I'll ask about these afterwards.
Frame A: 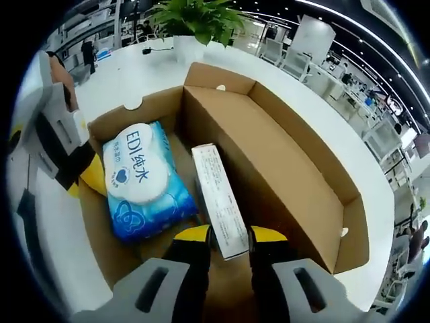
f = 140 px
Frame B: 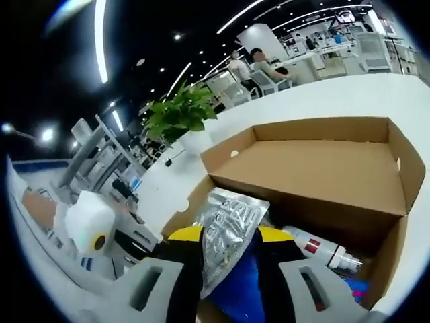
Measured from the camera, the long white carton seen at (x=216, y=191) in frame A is 13.2 cm away.
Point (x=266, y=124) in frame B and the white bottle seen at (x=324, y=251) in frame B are 25.9 cm apart.
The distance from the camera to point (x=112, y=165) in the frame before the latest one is 12.2 cm.
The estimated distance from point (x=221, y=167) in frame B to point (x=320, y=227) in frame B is 19.6 cm.
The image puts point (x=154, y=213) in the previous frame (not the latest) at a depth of 11.8 cm.
